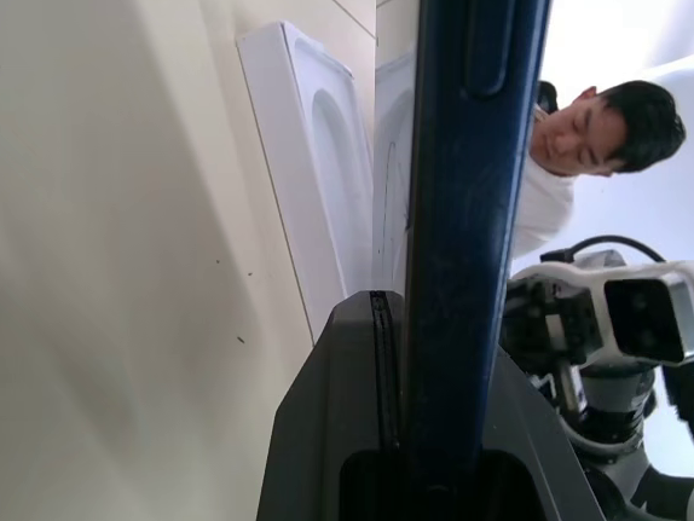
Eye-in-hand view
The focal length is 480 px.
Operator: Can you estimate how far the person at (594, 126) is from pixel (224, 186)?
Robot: I get 963 millimetres.
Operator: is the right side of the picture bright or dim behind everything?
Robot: it's bright, with the background looking pale and washed out.
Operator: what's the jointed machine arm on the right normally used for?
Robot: moving and handling things
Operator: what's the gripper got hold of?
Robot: it's holding a dark blue, slim object that looks like a phone seen edge-on.
